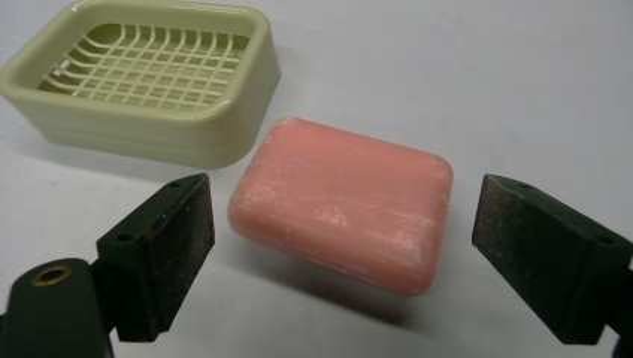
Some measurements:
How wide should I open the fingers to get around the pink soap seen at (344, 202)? 74 mm.
